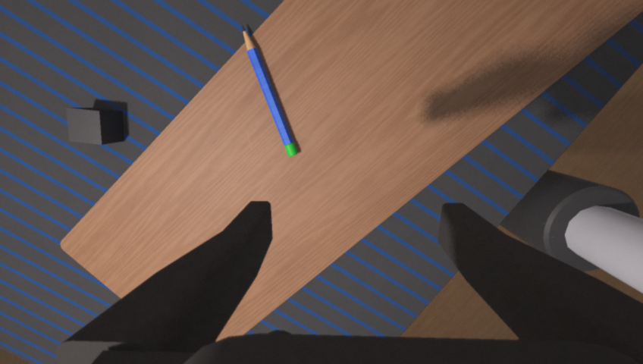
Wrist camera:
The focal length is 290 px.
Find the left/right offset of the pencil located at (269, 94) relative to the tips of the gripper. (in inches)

For the pencil located at (269, 94): 2.7in to the left.

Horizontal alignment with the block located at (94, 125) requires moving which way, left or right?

Confirmed: left.

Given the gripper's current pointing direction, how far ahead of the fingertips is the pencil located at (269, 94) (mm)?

Approx. 169mm.

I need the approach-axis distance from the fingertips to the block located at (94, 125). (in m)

About 0.148m.

